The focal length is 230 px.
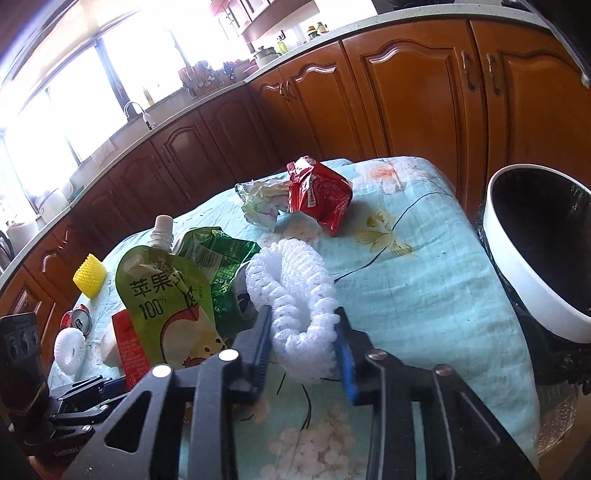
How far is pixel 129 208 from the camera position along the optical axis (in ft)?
3.69

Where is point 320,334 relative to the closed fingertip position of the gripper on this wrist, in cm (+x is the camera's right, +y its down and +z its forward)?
(0.8, -0.1, -3.4)

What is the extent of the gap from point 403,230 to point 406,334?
9.5 cm

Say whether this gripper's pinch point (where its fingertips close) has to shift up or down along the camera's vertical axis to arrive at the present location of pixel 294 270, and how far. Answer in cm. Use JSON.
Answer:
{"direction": "up", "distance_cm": 2.7}

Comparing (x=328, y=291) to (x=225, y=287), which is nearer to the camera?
(x=328, y=291)

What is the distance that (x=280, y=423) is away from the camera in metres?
0.11

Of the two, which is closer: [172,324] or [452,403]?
[452,403]

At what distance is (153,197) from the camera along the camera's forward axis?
3.915ft

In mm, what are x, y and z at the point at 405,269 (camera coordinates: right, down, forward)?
(78, 12, 156)

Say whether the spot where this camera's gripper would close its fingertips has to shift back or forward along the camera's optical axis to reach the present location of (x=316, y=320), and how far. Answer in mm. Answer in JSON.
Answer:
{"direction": "back", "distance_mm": 27}

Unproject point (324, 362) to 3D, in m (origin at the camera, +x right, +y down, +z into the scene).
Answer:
(0.011, 0.049, 0.095)

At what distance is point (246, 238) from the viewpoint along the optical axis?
0.27 m

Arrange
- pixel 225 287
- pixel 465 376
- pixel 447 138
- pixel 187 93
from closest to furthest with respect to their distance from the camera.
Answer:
pixel 465 376
pixel 225 287
pixel 447 138
pixel 187 93

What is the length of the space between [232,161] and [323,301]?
148.7cm

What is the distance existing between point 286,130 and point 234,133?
35.1 cm

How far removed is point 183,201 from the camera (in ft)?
4.33

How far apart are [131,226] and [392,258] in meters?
1.54

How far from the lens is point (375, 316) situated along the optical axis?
141 millimetres

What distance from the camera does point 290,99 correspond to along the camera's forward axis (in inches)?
38.27

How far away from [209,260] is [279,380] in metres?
0.11

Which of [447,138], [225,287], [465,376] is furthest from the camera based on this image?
[447,138]

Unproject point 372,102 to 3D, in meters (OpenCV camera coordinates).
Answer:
(0.253, -0.531, 0.643)

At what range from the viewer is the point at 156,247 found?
0.14m

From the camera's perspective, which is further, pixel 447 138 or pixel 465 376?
pixel 447 138

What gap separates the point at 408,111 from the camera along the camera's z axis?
55.6 centimetres

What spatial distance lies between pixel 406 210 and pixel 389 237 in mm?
39

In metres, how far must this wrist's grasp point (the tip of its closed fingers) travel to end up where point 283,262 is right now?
0.04
